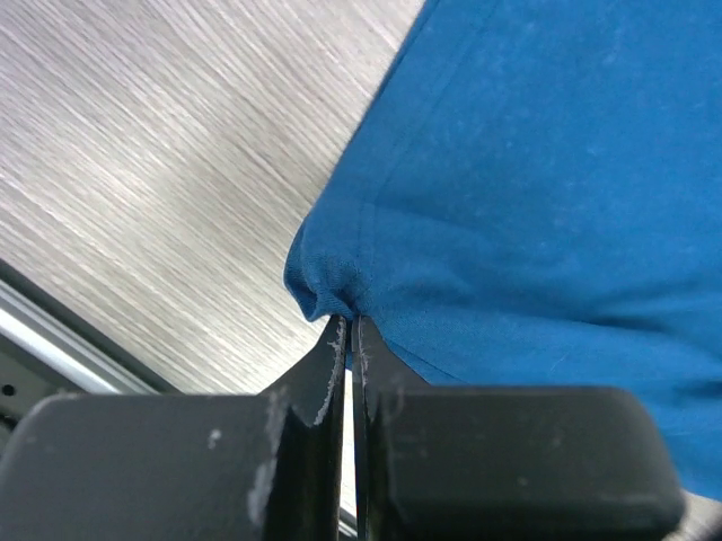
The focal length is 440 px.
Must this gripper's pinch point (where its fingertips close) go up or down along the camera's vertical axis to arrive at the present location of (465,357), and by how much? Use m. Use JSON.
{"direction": "down", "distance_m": 0.029}

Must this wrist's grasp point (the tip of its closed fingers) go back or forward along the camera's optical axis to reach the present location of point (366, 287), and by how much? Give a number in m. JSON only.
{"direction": "forward", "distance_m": 0.079}

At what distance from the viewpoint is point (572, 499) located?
3.0 centimetres

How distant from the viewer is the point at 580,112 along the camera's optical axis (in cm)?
22.3

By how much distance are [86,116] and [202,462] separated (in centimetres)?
21.6

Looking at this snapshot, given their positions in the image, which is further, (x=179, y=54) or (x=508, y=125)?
(x=508, y=125)

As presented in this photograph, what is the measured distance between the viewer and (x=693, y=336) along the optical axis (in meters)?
0.26

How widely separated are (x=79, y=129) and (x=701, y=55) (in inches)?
11.89

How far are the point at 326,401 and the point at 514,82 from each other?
197mm

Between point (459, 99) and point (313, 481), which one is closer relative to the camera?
point (313, 481)

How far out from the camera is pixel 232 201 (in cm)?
21.3

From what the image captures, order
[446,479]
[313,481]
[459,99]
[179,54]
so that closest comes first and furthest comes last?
[446,479]
[313,481]
[179,54]
[459,99]

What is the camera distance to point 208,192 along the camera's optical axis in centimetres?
21.1

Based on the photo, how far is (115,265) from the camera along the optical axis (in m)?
0.21

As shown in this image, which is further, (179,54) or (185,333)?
(185,333)

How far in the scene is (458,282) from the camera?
23.7 cm

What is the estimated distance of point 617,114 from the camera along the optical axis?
0.23 meters

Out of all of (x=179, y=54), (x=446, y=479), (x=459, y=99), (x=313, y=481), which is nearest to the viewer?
(x=446, y=479)

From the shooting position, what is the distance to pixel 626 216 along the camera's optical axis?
0.785 feet

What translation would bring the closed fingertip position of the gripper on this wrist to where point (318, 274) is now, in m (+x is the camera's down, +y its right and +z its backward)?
(-0.017, -0.018, -0.071)

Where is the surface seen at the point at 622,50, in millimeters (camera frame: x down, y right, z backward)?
(-110, 129, -216)

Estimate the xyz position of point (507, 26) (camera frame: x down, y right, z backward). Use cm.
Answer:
(-11.7, 6.9, -20.9)

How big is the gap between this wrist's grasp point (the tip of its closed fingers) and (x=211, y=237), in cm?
10.3

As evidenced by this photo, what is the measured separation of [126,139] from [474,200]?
6.67 inches

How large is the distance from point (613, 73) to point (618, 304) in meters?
0.12

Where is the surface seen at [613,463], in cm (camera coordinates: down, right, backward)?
(1.4, 1.8, -3.1)
